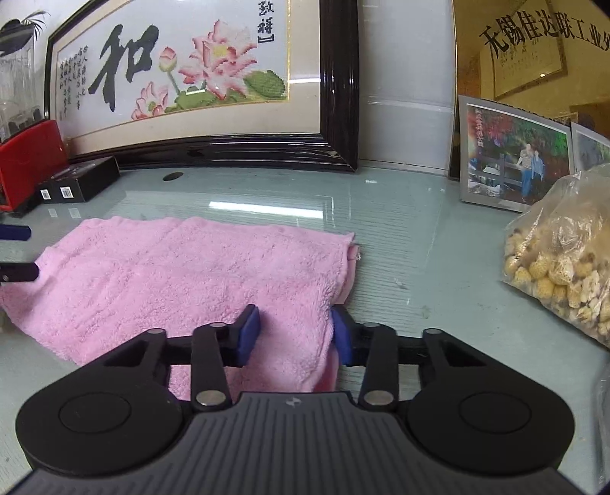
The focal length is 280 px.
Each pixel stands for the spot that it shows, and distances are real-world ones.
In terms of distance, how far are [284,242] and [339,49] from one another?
0.268m

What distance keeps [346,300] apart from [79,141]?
722 mm

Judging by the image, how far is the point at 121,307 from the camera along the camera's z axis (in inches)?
6.09

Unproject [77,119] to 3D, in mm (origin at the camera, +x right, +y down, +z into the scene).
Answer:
(-539, -321, 488)

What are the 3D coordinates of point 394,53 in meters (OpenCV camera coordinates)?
(0.139, -0.279, 0.316)

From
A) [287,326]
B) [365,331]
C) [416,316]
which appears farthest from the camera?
[416,316]

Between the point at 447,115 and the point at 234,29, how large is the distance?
34.0cm

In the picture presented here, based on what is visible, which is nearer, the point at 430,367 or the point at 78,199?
the point at 430,367

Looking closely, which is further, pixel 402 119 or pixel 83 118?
pixel 83 118

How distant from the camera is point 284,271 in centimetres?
17.6

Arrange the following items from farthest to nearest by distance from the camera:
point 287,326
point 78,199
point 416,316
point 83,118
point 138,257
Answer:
point 83,118
point 78,199
point 138,257
point 416,316
point 287,326

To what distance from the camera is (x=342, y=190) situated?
0.326 metres

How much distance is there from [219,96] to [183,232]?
26.8 cm

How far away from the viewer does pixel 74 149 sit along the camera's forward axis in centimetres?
52.6

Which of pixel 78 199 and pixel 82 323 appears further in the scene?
pixel 78 199

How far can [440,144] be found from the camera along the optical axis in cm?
36.3

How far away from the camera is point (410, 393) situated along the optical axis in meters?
0.115

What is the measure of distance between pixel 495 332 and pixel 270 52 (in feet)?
1.346

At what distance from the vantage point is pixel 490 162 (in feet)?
0.900

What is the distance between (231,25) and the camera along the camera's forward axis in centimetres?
32.0

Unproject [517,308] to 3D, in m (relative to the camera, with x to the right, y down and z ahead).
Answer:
(0.166, 0.044, 0.162)

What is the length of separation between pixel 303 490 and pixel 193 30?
0.524 meters

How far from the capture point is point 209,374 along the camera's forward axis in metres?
0.065
